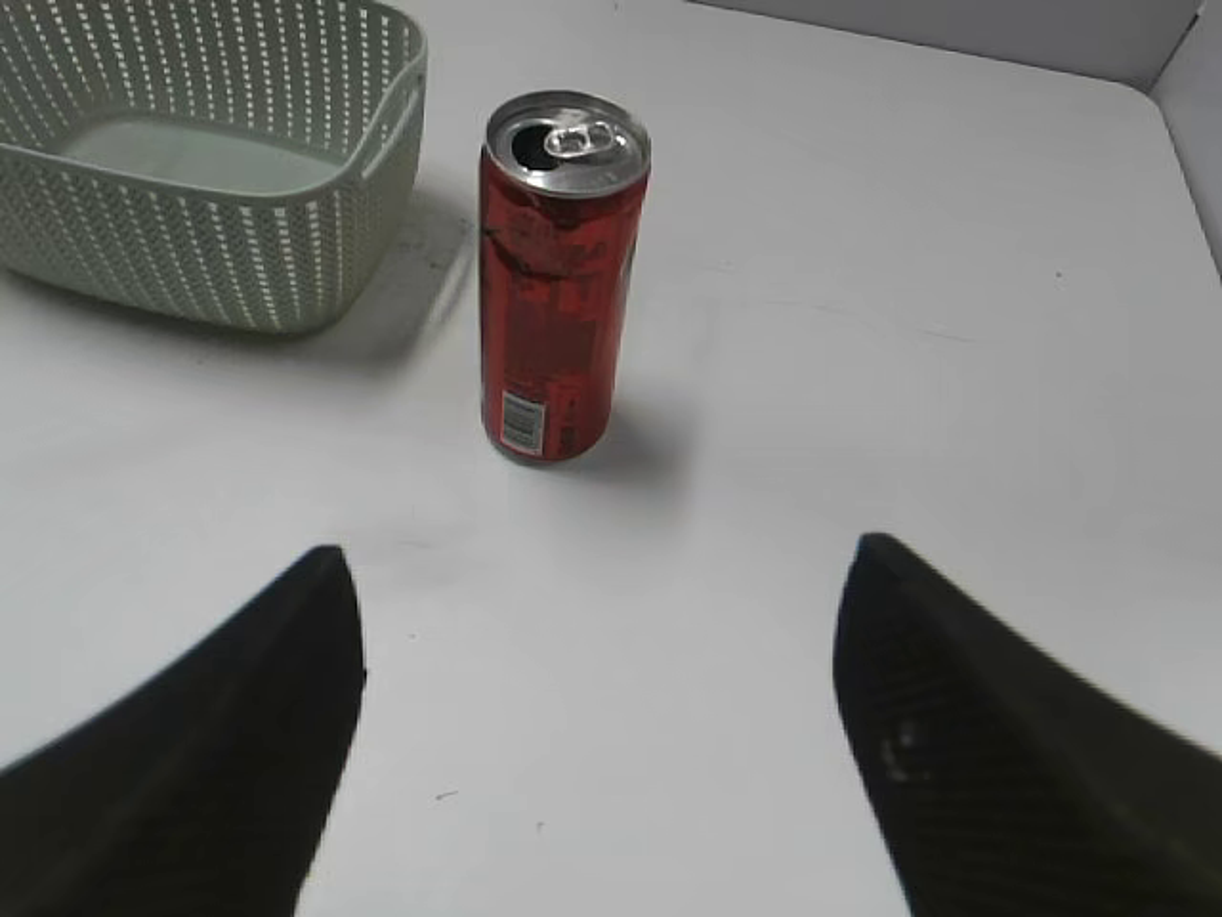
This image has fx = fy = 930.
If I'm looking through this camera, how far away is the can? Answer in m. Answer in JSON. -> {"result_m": 0.298}
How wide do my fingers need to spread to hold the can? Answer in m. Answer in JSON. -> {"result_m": 0.052}
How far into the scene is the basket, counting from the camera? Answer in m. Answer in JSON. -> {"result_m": 0.510}
